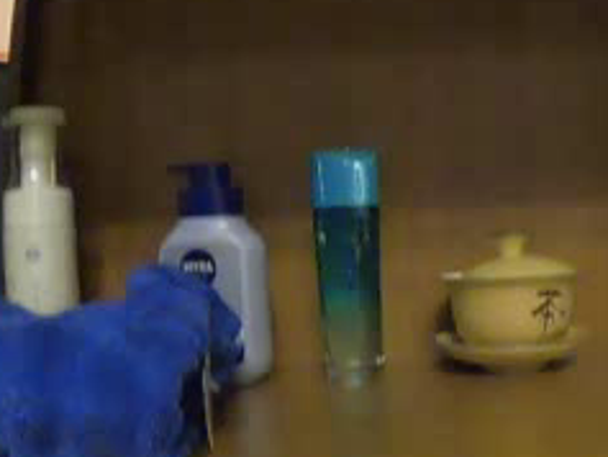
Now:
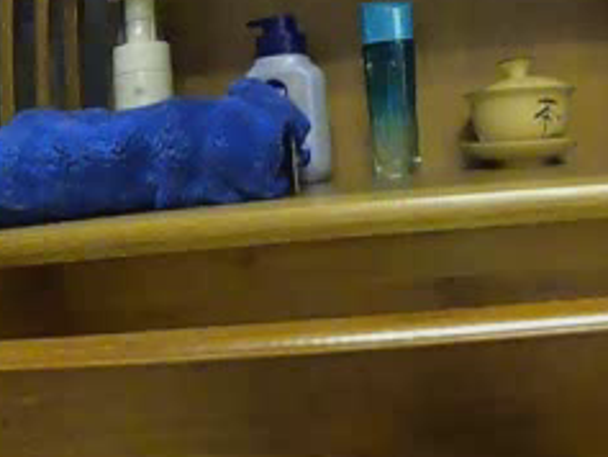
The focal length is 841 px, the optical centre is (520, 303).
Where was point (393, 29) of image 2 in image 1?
[354, 190]
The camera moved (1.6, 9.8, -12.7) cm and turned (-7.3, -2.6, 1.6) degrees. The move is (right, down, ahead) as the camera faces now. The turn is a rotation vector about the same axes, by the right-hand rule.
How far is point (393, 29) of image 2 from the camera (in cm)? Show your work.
Same point in image 1: (354, 190)
Lens distortion: too large to triangulate
Depth by eye ~ 57.2 cm
